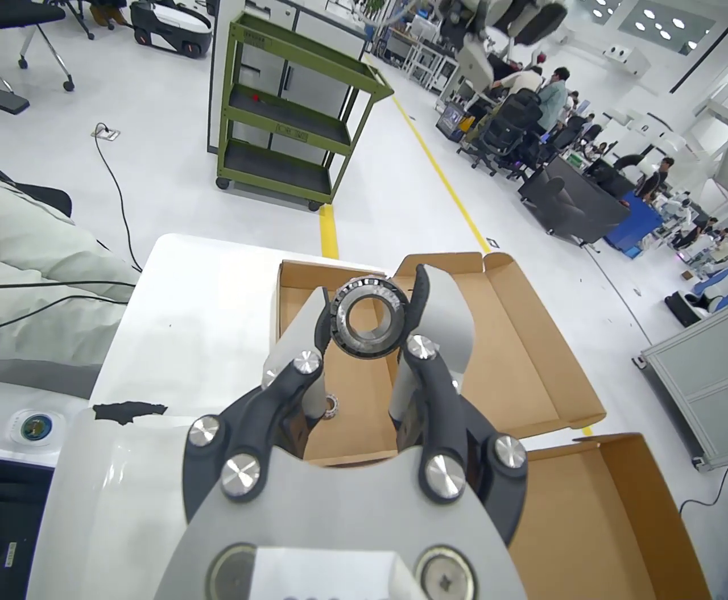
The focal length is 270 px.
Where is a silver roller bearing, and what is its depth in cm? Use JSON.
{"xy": [377, 342], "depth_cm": 12.1}
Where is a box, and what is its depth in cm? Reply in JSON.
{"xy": [600, 530], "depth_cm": 26.2}
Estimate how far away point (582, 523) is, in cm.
27.0
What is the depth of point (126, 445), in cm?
30.7
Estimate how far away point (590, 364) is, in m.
1.852
